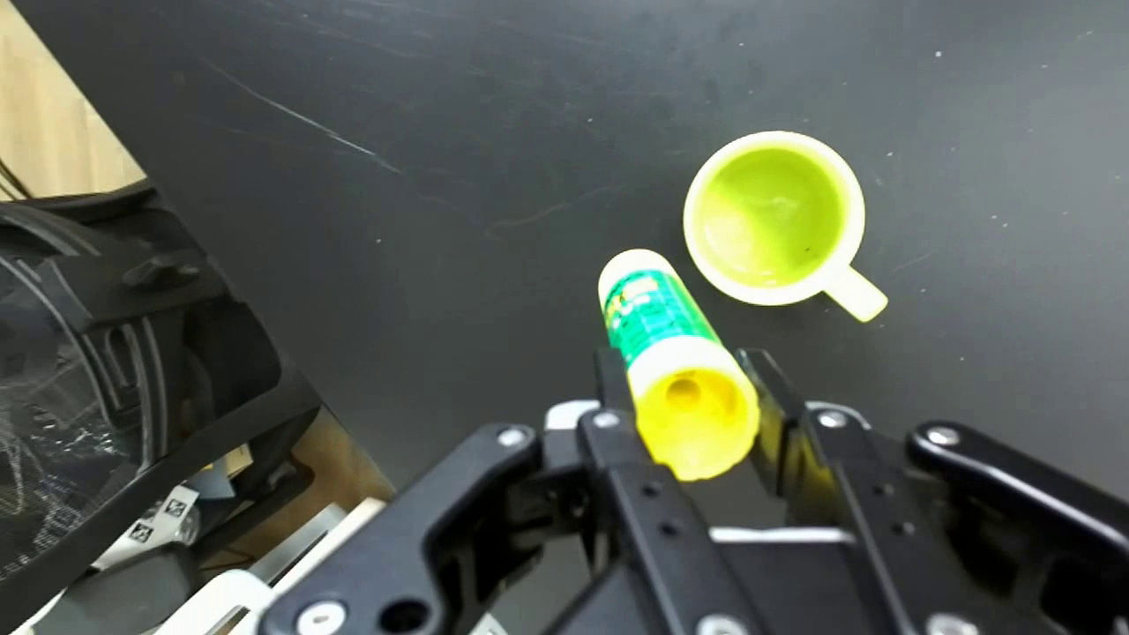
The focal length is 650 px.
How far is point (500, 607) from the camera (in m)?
0.54
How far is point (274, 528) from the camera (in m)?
1.23
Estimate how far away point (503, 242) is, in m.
0.46
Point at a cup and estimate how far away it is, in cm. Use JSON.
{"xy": [773, 214], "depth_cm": 40.9}
